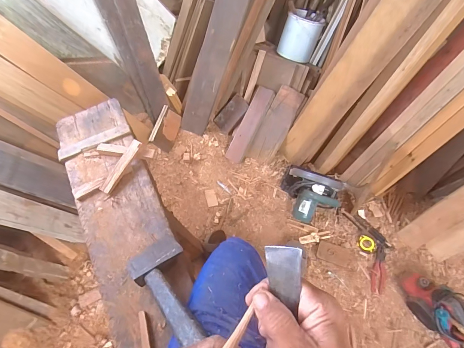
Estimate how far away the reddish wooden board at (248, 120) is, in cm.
139.7
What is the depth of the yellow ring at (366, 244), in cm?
125.4
